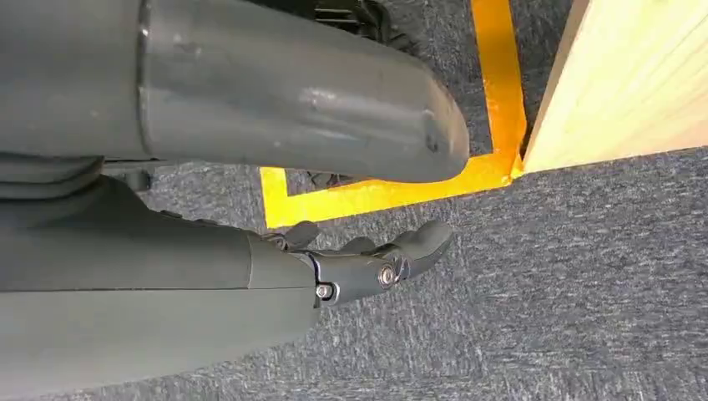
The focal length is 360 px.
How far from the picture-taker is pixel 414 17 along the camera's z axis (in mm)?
657

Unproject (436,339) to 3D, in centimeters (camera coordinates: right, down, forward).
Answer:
(13.9, 23.3, 61.5)

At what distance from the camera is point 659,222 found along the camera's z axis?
511 millimetres

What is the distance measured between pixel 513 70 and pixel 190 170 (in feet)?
2.28

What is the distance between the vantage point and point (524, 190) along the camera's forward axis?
579 mm

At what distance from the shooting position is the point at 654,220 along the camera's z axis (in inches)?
20.22

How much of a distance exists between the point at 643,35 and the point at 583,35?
1.36 inches

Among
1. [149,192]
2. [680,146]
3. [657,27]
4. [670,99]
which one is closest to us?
[657,27]

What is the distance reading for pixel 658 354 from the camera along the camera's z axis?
50.5 cm

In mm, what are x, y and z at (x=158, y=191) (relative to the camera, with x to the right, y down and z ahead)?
(-468, -27, 856)

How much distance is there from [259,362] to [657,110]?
751 mm

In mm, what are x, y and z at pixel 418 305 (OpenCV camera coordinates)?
(112, 178, 629)

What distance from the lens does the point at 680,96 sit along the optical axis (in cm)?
27.7

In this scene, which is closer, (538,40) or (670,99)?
(670,99)

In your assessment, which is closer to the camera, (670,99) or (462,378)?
(670,99)

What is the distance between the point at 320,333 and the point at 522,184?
0.45 m

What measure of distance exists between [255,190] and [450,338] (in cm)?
47.8

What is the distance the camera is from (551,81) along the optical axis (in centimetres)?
24.6

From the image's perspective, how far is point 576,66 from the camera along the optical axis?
204 millimetres

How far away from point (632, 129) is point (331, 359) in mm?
588

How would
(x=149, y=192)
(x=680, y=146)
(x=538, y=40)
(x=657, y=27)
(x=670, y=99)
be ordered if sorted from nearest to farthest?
(x=657, y=27)
(x=670, y=99)
(x=680, y=146)
(x=538, y=40)
(x=149, y=192)

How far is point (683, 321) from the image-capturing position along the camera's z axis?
1.629 ft

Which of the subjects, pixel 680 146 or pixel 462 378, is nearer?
pixel 680 146
